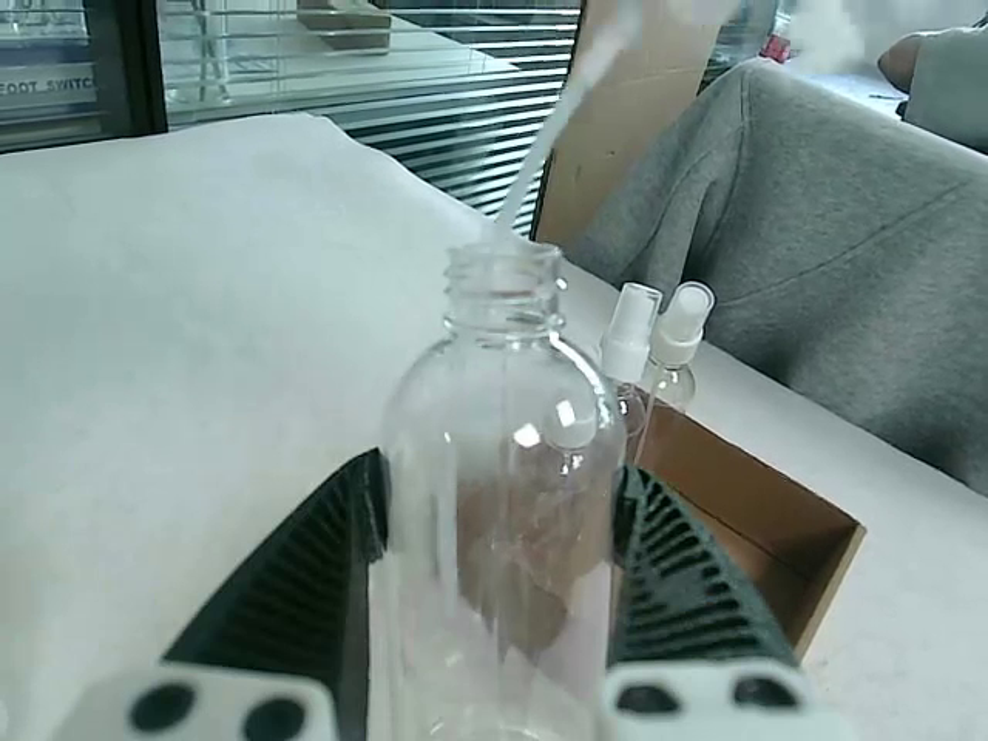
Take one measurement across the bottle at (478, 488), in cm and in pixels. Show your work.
Physical size ≈ 4.0 cm
Edges: (389, 488), (610, 488)
Size in pixels = 610 - 389 = 221 px
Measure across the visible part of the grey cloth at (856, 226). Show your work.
Physical size ≈ 19.8 cm
Edges: (773, 377), (912, 127)
Size in pixels = √((912 - 773)² + (377 - 127)²) = 286 px
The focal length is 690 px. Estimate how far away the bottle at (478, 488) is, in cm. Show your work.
Depth = focal length · physical size / size in pixels = 690 · 4.0 / 221 = 12.5 cm
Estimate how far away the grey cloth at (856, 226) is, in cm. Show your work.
Depth = focal length · physical size / size in pixels = 690 · 19.8 / 286 = 47.8 cm
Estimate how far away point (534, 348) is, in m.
0.12
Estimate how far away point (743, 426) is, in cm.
48.4
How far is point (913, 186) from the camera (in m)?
0.43
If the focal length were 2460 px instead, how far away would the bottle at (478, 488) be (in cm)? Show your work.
Depth = focal length · physical size / size in pixels = 2460 · 4.0 / 221 = 44.5 cm
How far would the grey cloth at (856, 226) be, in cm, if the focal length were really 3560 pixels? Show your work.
Depth = focal length · physical size / size in pixels = 3560 · 19.8 / 286 = 246.5 cm
